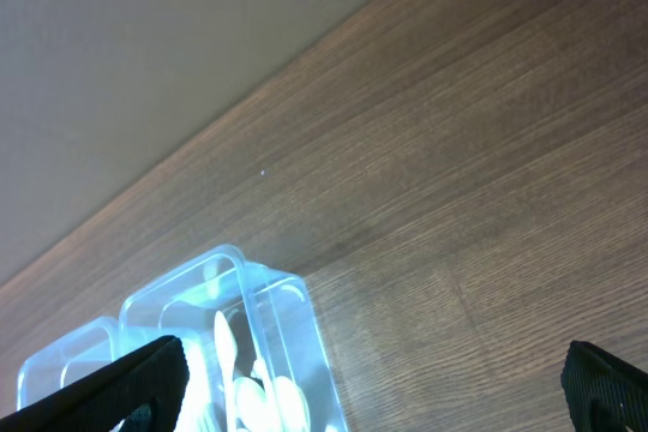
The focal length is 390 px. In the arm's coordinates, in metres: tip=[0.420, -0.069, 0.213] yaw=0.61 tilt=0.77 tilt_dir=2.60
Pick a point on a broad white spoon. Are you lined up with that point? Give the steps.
Broad white spoon: at (225, 337)
Spot straight below the gripper: (483, 332)
Error right in the picture ≈ -0.246 m
Error up in the picture ≈ -0.008 m
Picture right, in the arm's axes = (cos(yaw), sin(yaw)) = (cos(0.61), sin(0.61)) = (0.820, 0.573)
Picture up, in the arm's axes = (-sin(yaw), cos(yaw)) = (-0.573, 0.820)
Move = error right × picture right + error up × picture up = -0.246 × (0.820, 0.573) + (-0.008) × (-0.573, 0.820) = (-0.197, -0.148) m
New position = tip + move = (0.420, -0.069) + (-0.197, -0.148) = (0.223, -0.217) m
Length of the move = √((-0.197)² + (-0.148)²) = 0.246 m
Lined up (within 0.02 m)? 0.246 ≥ 0.02, so no
